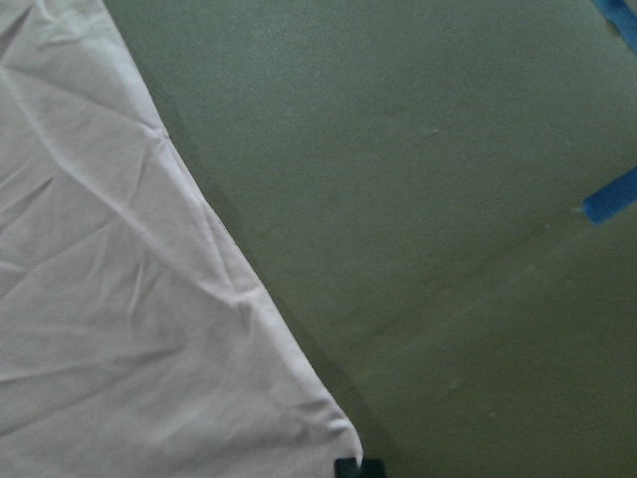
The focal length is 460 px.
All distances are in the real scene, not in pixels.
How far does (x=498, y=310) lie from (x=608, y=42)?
0.115 meters

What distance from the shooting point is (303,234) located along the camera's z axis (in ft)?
0.563

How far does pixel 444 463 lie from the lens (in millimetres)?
156

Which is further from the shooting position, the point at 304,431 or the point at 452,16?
the point at 452,16

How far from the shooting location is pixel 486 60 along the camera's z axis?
0.181 m

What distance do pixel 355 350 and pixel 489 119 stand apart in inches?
3.96

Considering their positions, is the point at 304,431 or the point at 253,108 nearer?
the point at 304,431

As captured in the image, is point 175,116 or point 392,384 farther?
point 175,116

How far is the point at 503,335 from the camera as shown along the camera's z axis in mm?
163

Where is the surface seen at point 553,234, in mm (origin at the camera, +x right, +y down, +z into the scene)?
(86, -1, 168)

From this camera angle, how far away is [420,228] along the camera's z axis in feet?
0.559

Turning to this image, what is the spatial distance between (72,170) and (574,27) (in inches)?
8.07

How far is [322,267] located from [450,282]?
0.046 m

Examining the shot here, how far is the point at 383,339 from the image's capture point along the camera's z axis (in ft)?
0.538

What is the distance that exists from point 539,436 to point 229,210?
13.5 cm

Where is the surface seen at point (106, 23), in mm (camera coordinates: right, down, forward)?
(-88, -88, 189)

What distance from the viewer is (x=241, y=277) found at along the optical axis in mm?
168

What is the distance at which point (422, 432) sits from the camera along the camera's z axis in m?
0.158

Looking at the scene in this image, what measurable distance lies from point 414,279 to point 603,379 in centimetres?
7.3

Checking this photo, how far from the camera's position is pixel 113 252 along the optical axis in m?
0.171

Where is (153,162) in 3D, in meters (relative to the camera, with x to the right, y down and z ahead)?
(-0.063, -0.029, 0.176)
